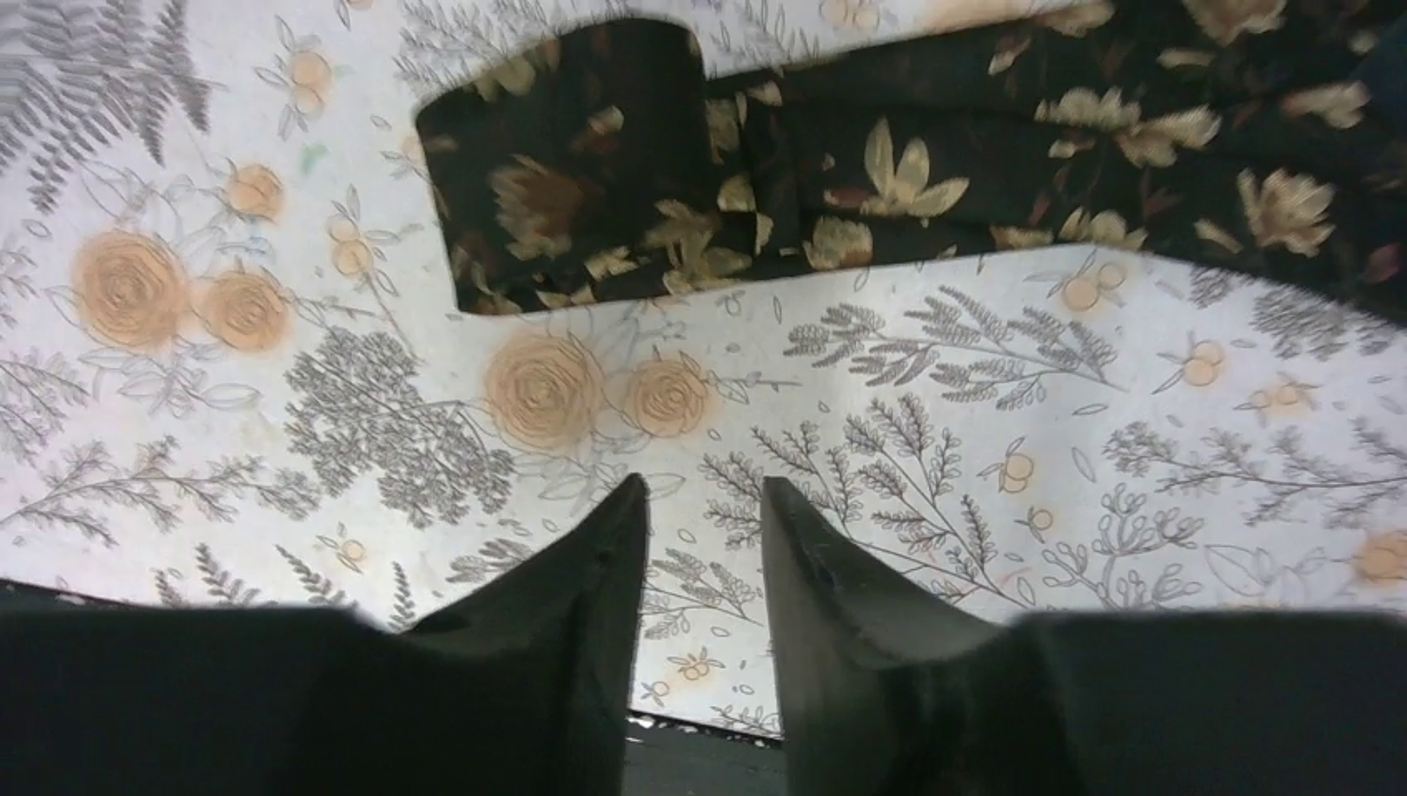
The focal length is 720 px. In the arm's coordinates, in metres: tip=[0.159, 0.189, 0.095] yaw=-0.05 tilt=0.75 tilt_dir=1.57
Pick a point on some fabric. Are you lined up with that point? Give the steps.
Fabric: pixel (1160, 125)
Spot straight below the gripper: (724, 426)
Error right in the picture: about 0.134 m
Error up in the picture: about 0.094 m
Picture right, in the arm's axes = (cos(yaw), sin(yaw)) = (cos(-0.05), sin(-0.05)) = (0.999, -0.050)
Picture up, in the arm's axes = (-sin(yaw), cos(yaw)) = (0.050, 0.999)
Move = error right * picture right + error up * picture up = 0.134 * (0.999, -0.050) + 0.094 * (0.050, 0.999) = (0.139, 0.087) m
New position = tip + move = (0.159, 0.189) + (0.139, 0.087) = (0.298, 0.276) m
Distance to move = sqrt(0.139^2 + 0.087^2) = 0.164 m
Lined up (within 0.02 m)? 0.164 >= 0.02, so no
